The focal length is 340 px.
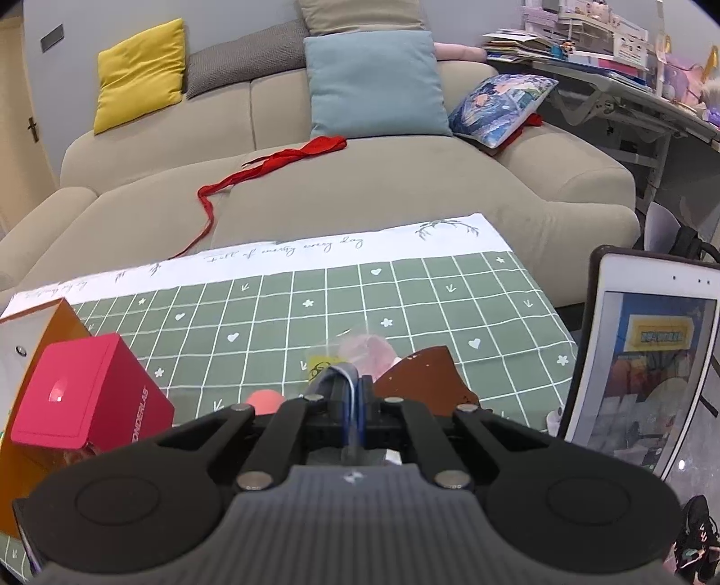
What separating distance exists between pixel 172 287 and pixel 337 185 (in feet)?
1.26

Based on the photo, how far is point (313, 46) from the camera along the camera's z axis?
86.2cm

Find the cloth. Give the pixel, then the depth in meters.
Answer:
[344, 373], 0.129 meters

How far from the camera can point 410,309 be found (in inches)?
15.77

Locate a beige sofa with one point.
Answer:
(360, 179)

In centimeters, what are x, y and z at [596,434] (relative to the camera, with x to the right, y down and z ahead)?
(15.5, 8.4, 16.4)

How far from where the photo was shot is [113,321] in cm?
42.8

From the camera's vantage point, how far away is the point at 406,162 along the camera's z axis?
2.456 ft

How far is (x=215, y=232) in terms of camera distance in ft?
2.04

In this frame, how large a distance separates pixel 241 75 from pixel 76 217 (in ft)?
2.60

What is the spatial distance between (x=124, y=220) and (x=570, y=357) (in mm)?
981

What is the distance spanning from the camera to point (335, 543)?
4.3 cm

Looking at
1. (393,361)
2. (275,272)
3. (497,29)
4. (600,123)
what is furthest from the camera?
(600,123)

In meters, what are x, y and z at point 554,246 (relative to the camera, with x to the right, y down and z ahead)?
(0.417, -0.120, 0.611)

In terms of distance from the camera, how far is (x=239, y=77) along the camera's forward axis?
94.6 centimetres

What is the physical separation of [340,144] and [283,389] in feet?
2.32

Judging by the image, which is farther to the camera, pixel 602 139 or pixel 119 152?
pixel 602 139

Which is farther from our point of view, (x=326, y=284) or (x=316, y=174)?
(x=316, y=174)

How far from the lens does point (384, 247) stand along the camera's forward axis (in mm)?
504
